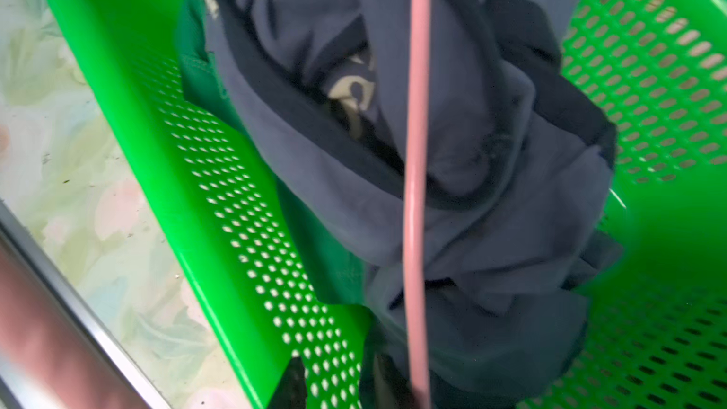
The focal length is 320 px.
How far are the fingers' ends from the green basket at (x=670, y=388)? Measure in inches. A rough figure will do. 6
